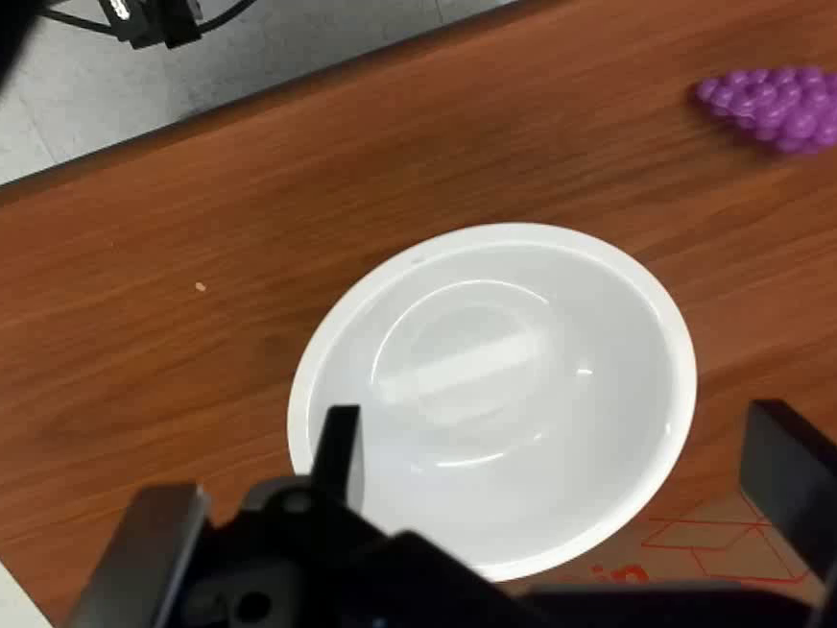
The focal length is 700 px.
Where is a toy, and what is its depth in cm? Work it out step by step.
Position in the image: (784, 108)
Edges: (780, 67), (784, 152)
Size in the image = sqrt((784 - 780)**2 + (152 - 67)**2) = 85 px
Real size ~ 4.3 cm
Distance = focal length * real size / size in the image = 700 * 4.3 / 85 = 35.4 cm
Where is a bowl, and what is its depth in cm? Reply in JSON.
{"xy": [626, 403], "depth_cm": 40.6}
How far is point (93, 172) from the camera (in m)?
0.366
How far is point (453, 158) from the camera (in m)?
0.382
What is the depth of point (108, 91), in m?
1.058
